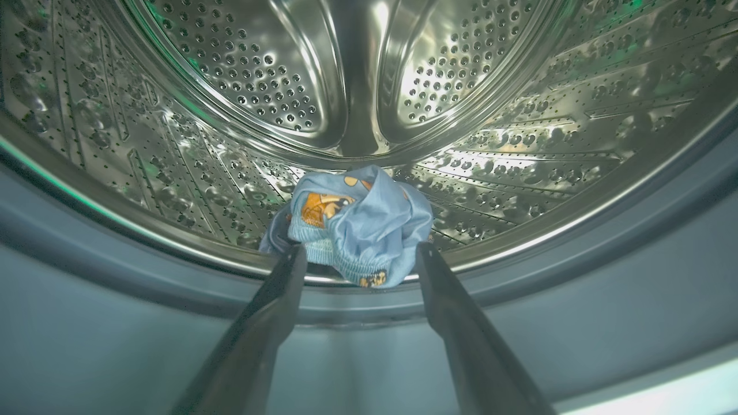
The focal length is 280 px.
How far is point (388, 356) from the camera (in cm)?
14.1
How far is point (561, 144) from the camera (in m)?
0.284
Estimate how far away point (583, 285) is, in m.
0.144
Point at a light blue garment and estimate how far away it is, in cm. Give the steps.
Location: (362, 215)
Edges: (334, 267), (382, 170)
Size in the image = √((382 − 334)² + (267 − 170)²) = 108 px
Physical size ≈ 5.8 cm
Depth = focal length × physical size ÷ size in the image = 280 × 5.8 ÷ 108 = 15.0 cm
